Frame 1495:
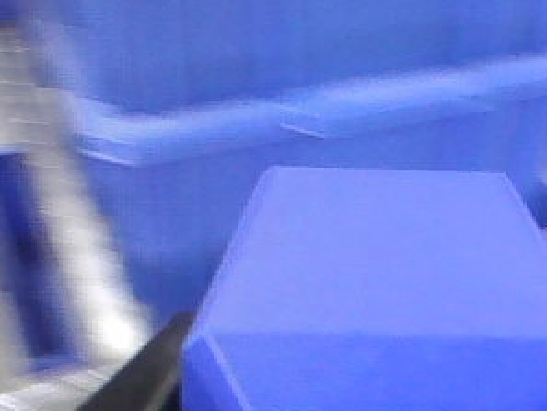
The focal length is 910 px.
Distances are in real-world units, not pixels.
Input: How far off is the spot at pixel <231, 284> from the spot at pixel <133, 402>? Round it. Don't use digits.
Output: Two centimetres.
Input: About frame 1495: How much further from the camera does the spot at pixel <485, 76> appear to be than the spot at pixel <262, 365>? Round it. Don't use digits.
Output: Fifty-two centimetres.
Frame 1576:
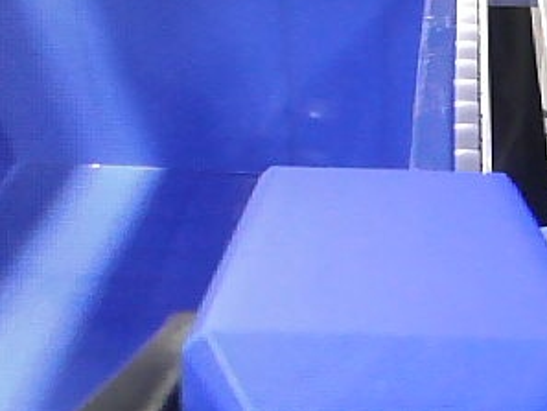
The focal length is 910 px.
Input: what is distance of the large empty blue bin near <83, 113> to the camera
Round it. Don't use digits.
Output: Sixty-six centimetres.
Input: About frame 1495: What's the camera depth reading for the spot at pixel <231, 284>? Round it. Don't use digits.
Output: Eleven centimetres.
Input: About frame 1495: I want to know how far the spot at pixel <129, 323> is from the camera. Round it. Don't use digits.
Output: Sixty-three centimetres.
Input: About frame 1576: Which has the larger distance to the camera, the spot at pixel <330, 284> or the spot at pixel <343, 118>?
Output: The spot at pixel <343, 118>.
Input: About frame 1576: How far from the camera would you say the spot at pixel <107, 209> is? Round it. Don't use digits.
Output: Sixty-four centimetres.
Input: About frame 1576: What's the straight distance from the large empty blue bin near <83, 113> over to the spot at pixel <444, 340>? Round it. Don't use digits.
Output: Fifty-nine centimetres.
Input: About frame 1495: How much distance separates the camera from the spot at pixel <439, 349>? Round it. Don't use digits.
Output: Nine centimetres.
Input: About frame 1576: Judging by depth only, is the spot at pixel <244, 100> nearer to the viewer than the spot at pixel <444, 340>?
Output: No.
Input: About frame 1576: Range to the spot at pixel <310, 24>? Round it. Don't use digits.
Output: Fifty-nine centimetres.
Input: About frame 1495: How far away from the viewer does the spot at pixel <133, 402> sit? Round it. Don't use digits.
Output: Ten centimetres.
